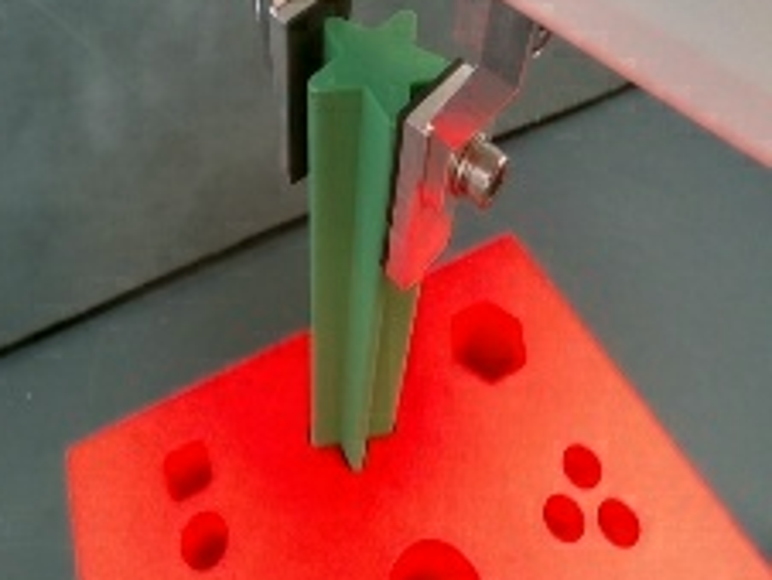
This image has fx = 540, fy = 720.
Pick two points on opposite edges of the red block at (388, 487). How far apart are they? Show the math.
Real size ≈ 25.4 cm
Edges: (70, 487), (708, 487)
Size in pixels = 708 - 70 = 638 px
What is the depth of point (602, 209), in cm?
35.8
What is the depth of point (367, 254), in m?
0.148
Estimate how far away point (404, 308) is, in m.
0.171
